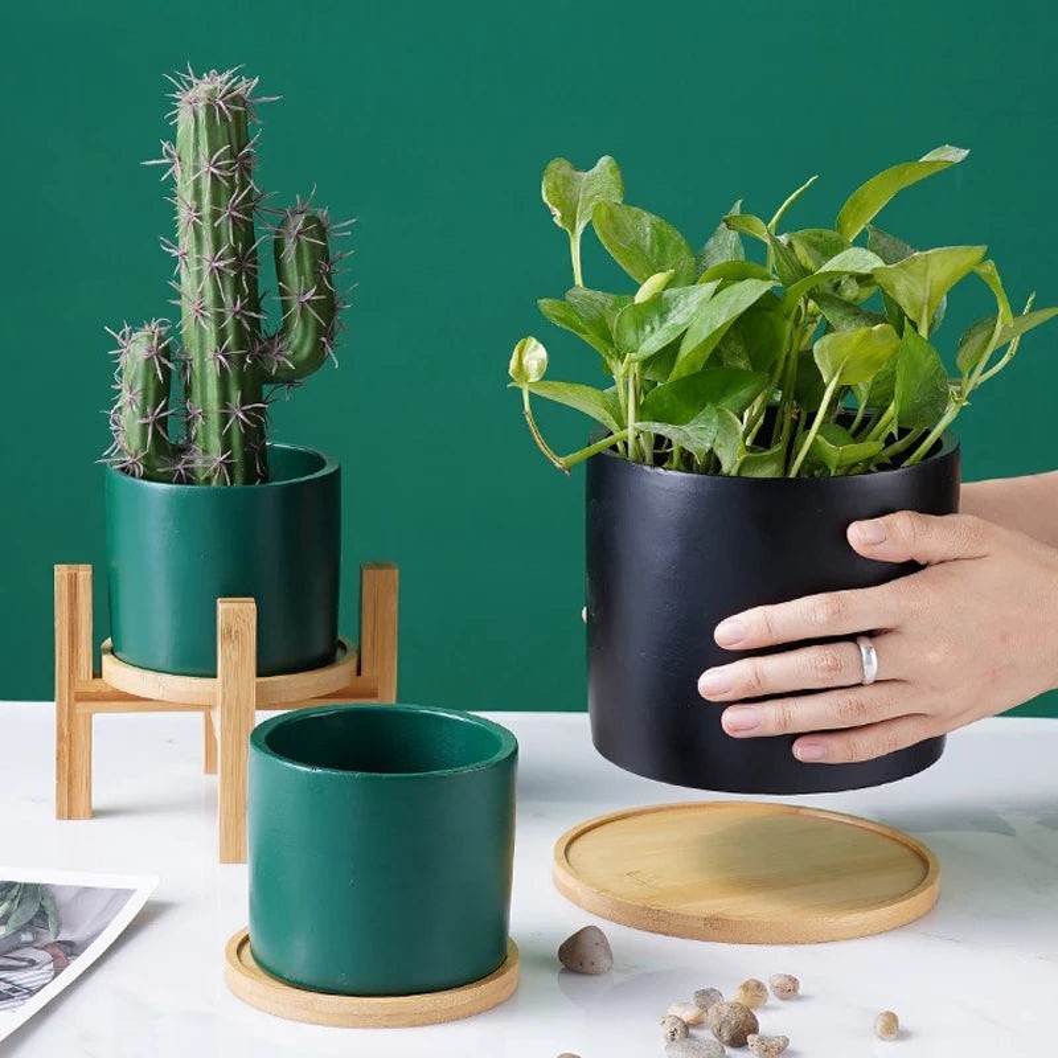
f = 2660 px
I'm wondering whether the black ceramic pot at pixel (714, 579) is less wide than 0.086 m. Answer yes or no.
=> no
how wide the potted cactus at pixel (217, 419) is? In meters, please.
=> 0.102 m
How wide should I open the fingers to get around the dark green ceramic pot at pixel (380, 848)? In meters, please.
=> 0.109 m
What's the wooden plant stand at pixel (206, 693)'s width? In meters, please.
=> 0.156 m
Width across the cactus plant at pixel (221, 303), please. In meters, please.
=> 0.098 m
